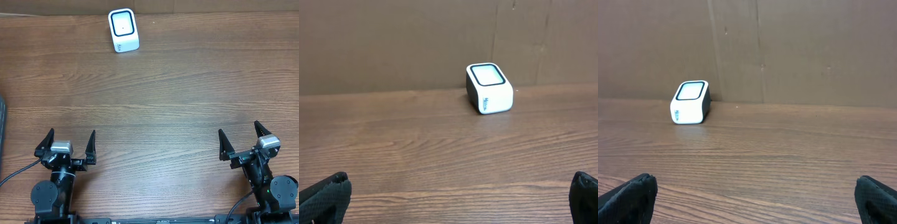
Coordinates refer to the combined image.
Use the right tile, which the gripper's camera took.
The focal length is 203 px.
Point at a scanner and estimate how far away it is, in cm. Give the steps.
Location: (691, 102)
Endpoints: (671, 102), (710, 102)
Apparent span = 710 - 671 = 39 px
Actual span: about 10.7 cm
Depth = focal length * actual span / apparent span = 203 * 10.7 / 39 = 55.7 cm
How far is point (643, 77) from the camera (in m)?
0.765
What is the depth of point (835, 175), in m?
0.347
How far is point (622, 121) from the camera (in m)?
0.609
